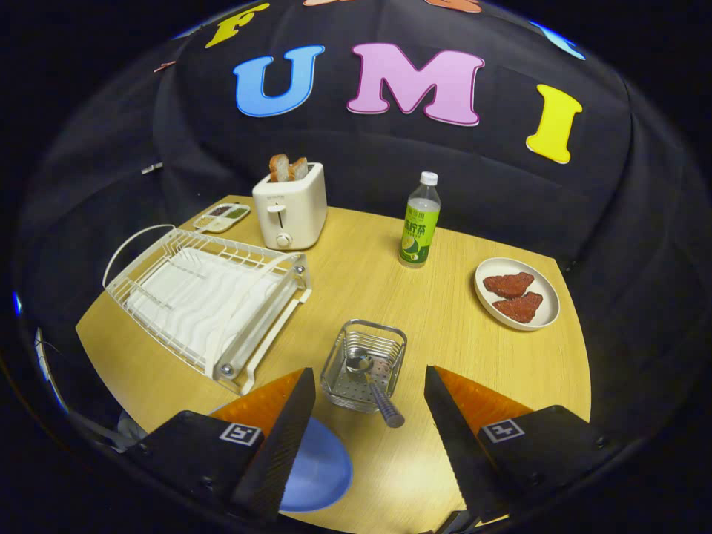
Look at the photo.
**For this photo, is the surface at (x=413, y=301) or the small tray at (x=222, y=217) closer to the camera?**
The surface at (x=413, y=301)

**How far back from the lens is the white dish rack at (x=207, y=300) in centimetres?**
About 39.6 centimeters

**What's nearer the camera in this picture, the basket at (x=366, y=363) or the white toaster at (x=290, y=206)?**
The basket

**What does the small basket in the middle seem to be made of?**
Metal, likely stainless steel

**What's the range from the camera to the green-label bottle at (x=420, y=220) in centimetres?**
About 41.9 centimeters

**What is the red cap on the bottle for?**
The bottle's cap is white, not red.

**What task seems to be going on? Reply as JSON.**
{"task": "handling a spoon in a metal basket"}

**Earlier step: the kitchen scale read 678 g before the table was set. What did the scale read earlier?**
678 g

